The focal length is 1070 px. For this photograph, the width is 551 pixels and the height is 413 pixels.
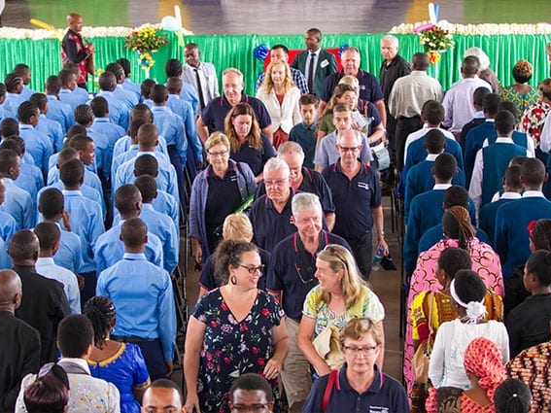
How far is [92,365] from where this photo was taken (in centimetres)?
609

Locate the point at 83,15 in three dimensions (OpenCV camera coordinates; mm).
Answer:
(-4500, -4477, 25155)

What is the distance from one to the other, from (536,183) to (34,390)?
4.36m

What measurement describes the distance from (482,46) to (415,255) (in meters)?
8.51

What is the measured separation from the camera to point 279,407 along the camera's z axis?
273 inches

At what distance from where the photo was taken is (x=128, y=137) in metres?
10.7

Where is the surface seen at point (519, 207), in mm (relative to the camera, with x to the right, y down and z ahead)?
(1819, 7, 8010)

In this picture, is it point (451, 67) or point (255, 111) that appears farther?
point (451, 67)

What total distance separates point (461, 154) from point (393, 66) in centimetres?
415

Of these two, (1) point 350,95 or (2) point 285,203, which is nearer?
(2) point 285,203

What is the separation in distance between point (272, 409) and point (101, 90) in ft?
24.6

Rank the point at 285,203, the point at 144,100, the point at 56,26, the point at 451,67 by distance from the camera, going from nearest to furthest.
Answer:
the point at 285,203, the point at 144,100, the point at 451,67, the point at 56,26

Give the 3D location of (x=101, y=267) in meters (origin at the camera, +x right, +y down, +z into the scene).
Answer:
(-1.29, 0.45, 7.97)

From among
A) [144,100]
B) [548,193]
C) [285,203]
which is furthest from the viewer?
[144,100]

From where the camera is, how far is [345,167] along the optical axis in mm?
9053

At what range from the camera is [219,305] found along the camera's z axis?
6.39 meters

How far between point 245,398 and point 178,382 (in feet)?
11.4

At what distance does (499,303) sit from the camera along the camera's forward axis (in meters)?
6.56

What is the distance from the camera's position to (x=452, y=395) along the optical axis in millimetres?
5649

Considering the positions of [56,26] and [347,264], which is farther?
[56,26]

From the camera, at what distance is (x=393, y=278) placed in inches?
419

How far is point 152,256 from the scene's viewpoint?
7831mm

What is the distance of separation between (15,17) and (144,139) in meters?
16.5
